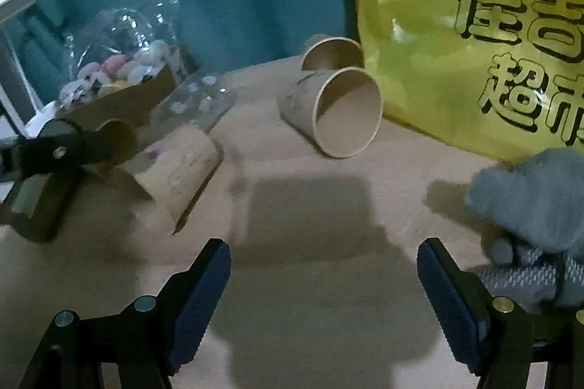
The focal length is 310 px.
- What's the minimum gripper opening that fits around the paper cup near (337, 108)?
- Approx. 8.0 centimeters.
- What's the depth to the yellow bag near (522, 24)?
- Approx. 18.2 centimeters.
